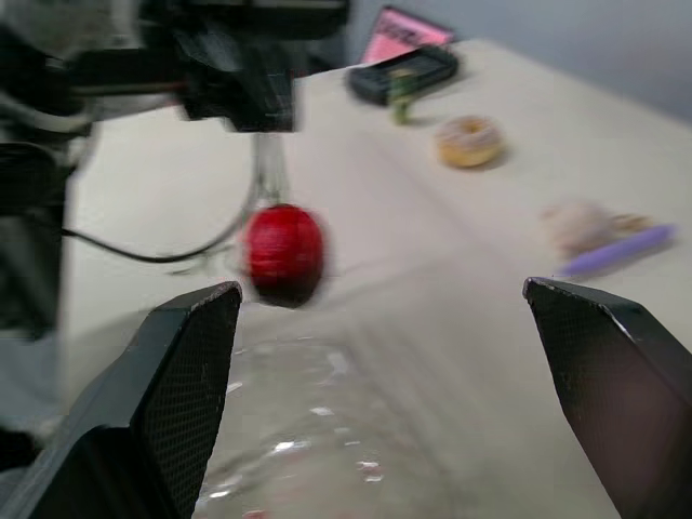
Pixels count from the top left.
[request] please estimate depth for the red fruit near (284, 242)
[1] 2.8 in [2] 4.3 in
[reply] 2
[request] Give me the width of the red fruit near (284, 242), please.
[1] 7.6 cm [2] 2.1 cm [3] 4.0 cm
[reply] 2
